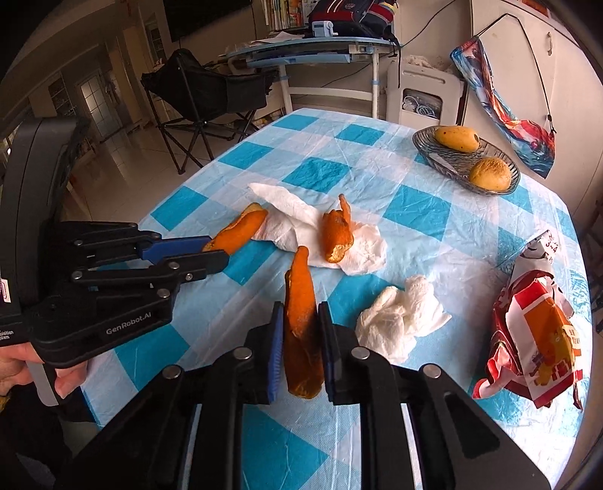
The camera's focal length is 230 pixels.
Measured from the camera, the spot at pixel 415,127 is 90 centimeters away.
The camera sees the spot at pixel 250,84 at a depth of 76 centimeters.
Relative to the camera, the spot at pixel 245,262 sits at a depth of 17 centimeters.
